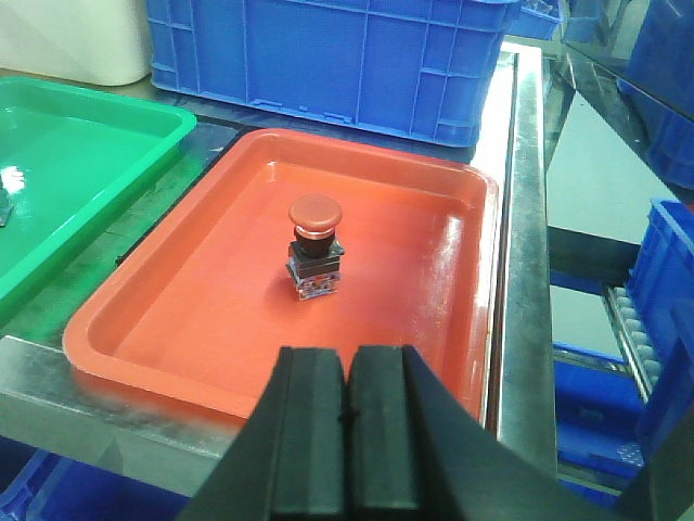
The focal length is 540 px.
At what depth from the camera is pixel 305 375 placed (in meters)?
0.10

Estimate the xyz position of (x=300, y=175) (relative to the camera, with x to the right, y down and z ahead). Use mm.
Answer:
(-45, -70, 547)

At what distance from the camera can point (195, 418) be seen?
12.12 inches

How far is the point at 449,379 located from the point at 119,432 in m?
0.20

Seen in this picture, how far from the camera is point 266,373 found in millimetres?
354

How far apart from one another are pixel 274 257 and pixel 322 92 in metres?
0.26

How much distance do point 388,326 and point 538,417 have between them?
0.386ft

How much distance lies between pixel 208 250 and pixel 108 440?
0.17 metres

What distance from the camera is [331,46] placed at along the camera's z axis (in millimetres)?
583

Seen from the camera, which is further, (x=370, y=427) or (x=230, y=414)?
(x=230, y=414)

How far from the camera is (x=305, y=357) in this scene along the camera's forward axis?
10.5cm

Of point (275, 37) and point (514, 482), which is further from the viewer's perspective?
point (275, 37)

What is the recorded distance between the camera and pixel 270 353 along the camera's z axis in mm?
367

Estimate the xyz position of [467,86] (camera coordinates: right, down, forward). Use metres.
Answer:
(0.130, -0.166, 0.569)

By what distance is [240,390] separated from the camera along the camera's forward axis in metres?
0.34

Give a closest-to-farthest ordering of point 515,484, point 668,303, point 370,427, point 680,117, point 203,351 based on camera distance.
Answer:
point 515,484 < point 370,427 < point 203,351 < point 680,117 < point 668,303

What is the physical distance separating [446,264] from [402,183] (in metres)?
0.12

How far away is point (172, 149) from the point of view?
0.52 metres

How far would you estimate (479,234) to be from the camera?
447mm

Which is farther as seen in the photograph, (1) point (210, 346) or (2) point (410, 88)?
(2) point (410, 88)

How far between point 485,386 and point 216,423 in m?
0.16

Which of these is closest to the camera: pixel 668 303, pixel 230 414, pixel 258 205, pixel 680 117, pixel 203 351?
pixel 230 414

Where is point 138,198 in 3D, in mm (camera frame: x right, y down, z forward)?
(-189, -41, 493)
